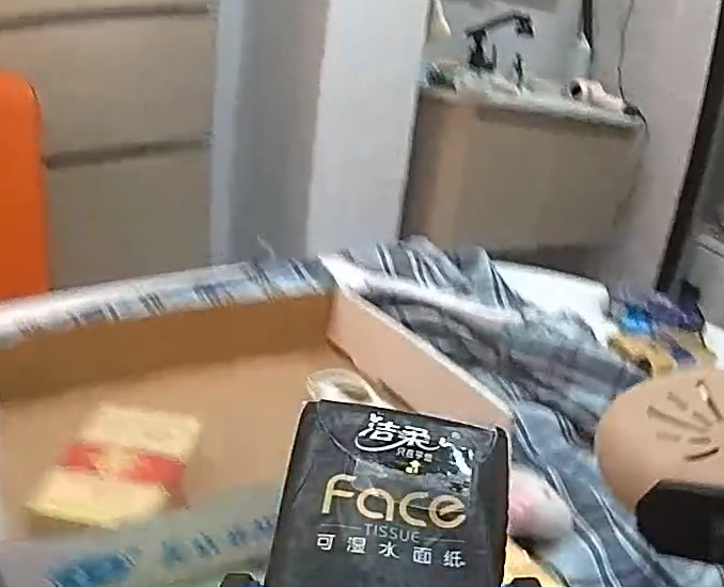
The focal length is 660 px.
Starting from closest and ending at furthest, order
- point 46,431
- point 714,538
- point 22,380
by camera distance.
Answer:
point 714,538 → point 46,431 → point 22,380

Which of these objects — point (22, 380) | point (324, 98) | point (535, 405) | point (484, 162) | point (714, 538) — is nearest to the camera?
point (714, 538)

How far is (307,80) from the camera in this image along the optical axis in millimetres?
1353

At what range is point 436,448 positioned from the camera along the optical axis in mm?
131

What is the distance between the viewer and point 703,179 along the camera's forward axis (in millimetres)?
1912

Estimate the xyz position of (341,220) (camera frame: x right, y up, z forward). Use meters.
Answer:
(-0.046, 0.163, 1.456)

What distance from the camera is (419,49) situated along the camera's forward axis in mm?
1383

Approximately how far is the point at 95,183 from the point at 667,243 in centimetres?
170.9

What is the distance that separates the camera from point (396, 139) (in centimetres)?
144.7

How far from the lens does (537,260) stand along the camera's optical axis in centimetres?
235.6

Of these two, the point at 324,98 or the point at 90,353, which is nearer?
the point at 90,353

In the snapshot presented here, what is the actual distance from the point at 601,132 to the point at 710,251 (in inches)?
33.01

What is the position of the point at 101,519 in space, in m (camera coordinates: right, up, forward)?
(-0.103, -0.085, 0.233)

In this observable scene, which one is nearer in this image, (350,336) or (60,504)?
(60,504)

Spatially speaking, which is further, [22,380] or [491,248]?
[491,248]

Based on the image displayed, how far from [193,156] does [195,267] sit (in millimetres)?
218

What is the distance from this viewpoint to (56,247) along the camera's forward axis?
1.06 meters

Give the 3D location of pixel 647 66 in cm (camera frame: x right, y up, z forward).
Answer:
(92.0, 78.9, 194.4)

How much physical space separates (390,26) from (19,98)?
0.92m

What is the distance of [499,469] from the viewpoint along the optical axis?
0.426ft

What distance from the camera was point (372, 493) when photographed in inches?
4.73

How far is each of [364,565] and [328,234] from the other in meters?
1.36

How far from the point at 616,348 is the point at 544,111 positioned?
1284 mm
